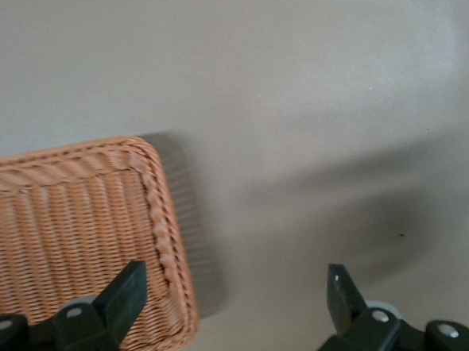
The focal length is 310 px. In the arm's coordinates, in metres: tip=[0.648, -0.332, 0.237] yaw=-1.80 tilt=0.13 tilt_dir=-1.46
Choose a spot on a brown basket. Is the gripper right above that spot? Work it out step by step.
Brown basket: pixel (87, 208)
Going straight down, the gripper lands at: (226, 205)
Error right in the picture ~ -0.166 m
Error up in the picture ~ 0.003 m
Picture right, in the arm's axes = (cos(yaw), sin(yaw)) = (cos(-1.80), sin(-1.80)) = (-0.227, -0.974)
Picture up, in the arm's axes = (-sin(yaw), cos(yaw)) = (0.974, -0.227)
Move = error right * picture right + error up * picture up = -0.166 * (-0.227, -0.974) + 0.003 * (0.974, -0.227) = (0.041, 0.161) m
Goal = tip + move = (0.648, -0.332) + (0.041, 0.161) = (0.689, -0.171) m
Length of the move = sqrt(0.041**2 + 0.161**2) = 0.166 m
Lined up (within 0.02 m)? 0.166 >= 0.02, so no
